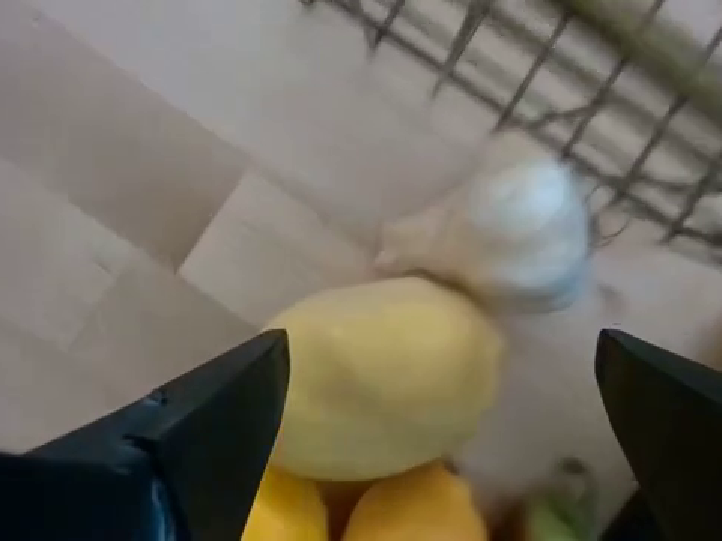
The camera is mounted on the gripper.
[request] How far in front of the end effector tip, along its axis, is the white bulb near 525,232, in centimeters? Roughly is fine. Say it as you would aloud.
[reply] three centimetres
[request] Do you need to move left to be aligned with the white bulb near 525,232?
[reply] no
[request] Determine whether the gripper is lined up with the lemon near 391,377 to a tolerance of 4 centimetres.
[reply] yes
